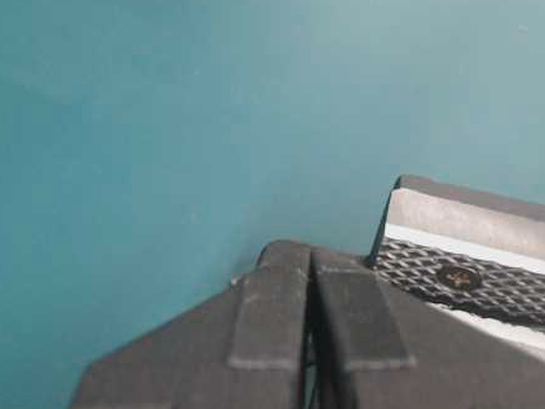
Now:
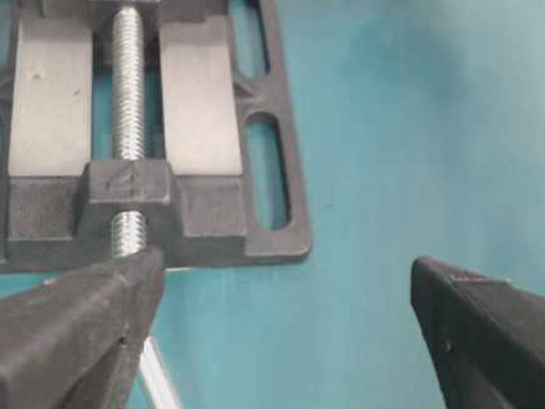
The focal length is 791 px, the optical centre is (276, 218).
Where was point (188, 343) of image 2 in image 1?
out of view
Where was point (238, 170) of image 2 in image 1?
out of view
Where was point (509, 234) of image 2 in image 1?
out of view
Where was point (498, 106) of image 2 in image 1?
out of view
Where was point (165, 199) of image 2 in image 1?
out of view
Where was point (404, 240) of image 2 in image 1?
out of view
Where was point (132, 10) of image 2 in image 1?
out of view
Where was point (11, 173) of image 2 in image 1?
out of view
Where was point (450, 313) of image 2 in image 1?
on the gripper
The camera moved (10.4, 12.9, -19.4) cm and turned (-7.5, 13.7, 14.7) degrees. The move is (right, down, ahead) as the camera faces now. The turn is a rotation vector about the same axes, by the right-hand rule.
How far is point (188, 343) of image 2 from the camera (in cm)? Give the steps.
Same point in image 1: out of view, so can't triangulate
Estimated depth ≈ 33.0 cm
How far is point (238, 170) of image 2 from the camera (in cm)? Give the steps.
Same point in image 1: out of view, so can't triangulate
Estimated depth ≈ 34.7 cm
